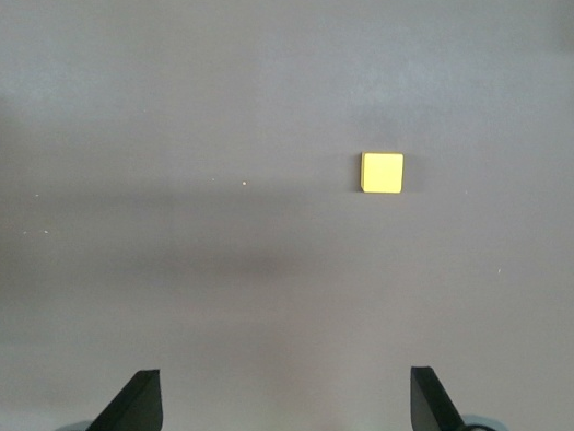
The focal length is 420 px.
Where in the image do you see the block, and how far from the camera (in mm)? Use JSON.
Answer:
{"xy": [383, 173], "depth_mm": 542}

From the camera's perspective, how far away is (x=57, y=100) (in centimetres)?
61.4

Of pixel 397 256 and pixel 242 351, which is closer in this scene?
pixel 397 256

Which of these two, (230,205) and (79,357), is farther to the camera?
(79,357)

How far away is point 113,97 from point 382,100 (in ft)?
1.220

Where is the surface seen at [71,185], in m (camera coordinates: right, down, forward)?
(-0.315, -0.044, 0.638)

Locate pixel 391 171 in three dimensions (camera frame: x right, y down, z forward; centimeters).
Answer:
(13.6, -5.7, 54.0)

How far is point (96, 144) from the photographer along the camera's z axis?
622 mm

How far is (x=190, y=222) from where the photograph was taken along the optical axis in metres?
0.631

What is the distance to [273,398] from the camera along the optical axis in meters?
0.679

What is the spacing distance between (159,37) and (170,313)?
400 mm

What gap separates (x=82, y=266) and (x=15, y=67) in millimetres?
295

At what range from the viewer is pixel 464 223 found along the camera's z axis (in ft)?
1.930

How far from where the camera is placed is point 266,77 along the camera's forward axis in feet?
1.892

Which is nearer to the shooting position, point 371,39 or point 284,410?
point 371,39

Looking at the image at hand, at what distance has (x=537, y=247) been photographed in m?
0.583

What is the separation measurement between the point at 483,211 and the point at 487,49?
217 millimetres

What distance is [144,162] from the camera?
0.619m
